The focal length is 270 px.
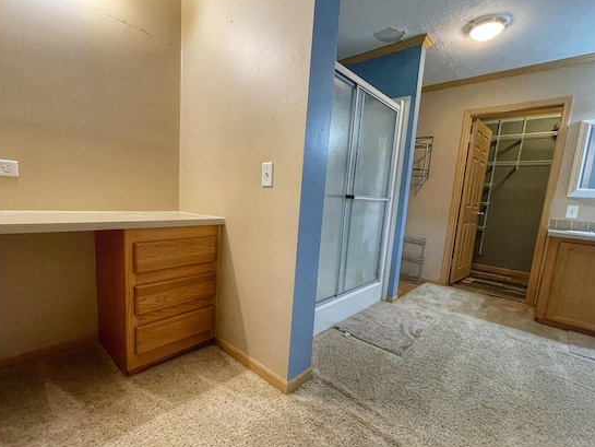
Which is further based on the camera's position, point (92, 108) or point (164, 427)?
point (92, 108)

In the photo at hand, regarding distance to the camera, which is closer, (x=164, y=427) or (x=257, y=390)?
(x=164, y=427)

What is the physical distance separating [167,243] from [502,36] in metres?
3.16

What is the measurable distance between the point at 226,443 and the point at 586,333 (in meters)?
2.97

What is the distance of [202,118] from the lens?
1.77m

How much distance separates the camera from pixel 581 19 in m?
2.21

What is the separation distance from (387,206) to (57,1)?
8.78 ft

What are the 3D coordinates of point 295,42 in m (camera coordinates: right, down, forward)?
(-0.01, -0.83, 1.29)

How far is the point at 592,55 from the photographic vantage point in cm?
268

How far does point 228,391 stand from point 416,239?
3042 mm

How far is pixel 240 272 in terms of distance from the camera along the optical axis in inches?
62.2

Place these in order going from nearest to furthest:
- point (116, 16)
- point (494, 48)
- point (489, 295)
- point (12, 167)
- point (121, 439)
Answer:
point (121, 439) < point (12, 167) < point (116, 16) < point (494, 48) < point (489, 295)

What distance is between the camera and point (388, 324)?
2257mm

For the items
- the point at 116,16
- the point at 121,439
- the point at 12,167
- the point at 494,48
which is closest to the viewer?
the point at 121,439

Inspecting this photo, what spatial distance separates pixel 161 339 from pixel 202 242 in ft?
1.91

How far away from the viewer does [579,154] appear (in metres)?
2.71

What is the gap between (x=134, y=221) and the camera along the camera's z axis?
1.25 meters

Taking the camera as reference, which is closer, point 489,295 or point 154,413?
point 154,413

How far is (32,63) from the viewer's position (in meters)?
1.36

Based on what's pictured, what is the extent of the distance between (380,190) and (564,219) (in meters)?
1.87

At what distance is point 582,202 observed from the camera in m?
2.72

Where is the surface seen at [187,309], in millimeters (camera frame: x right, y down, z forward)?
(-656, 514, 1567)

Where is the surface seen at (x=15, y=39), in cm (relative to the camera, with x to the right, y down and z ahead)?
(-138, -89, 131)
